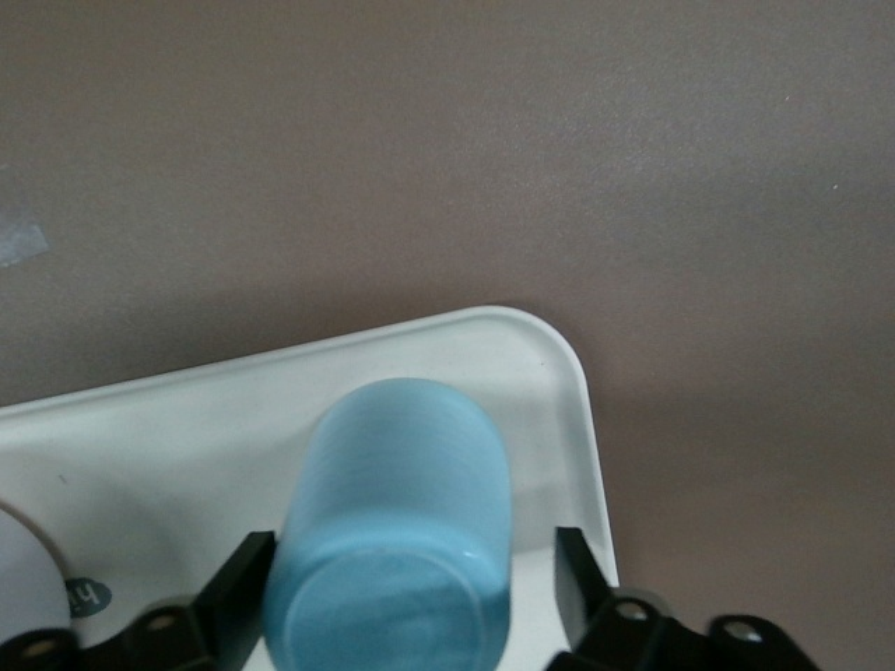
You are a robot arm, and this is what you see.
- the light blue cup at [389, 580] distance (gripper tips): 0.050 meters
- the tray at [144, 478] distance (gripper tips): 0.106 meters
